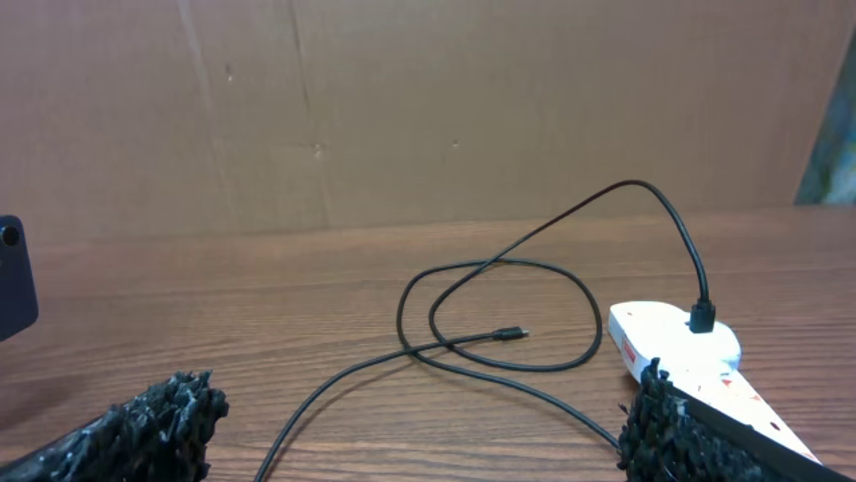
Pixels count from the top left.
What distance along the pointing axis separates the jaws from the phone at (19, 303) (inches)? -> approx. 6.2in
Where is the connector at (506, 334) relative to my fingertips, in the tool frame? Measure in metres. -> right by 0.072m; down by 0.168m; forward by 0.248m
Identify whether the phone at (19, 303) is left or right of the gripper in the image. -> left
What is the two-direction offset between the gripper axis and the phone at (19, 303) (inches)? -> left by 10.1in; down by 3.1in
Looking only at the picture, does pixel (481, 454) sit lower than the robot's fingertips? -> yes
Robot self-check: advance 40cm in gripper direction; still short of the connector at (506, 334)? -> no
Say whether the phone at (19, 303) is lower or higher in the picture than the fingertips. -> higher
